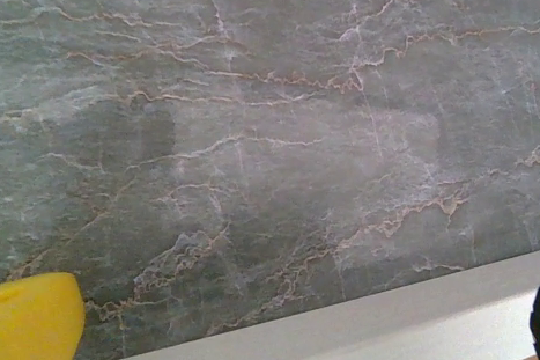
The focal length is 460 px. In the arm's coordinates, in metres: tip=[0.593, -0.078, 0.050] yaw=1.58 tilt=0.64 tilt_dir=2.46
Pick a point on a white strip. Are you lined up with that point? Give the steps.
White strip: pixel (365, 357)
Where the gripper would land if lowered vertically: (258, 271)
Offset right in the image: about 0.019 m
Offset up in the image: about -0.017 m
Image right, in the arm's axes = (cos(yaw), sin(yaw)) = (cos(1.58), sin(1.58)) = (-0.009, 1.000)
Image up, in the arm's axes = (-sin(yaw), cos(yaw)) = (-1.000, -0.009)
Move = offset right * image right + offset up * image up = 0.019 * (-0.009, 1.000) + (-0.017) * (-1.000, -0.009) = (0.017, 0.019) m
Target = tip + move = (0.593, -0.078) + (0.017, 0.019) = (0.610, -0.059) m
Distance to move = sqrt(0.017^2 + 0.019^2) = 0.025 m
Lined up (within 0.02 m)? 0.025 >= 0.02, so no
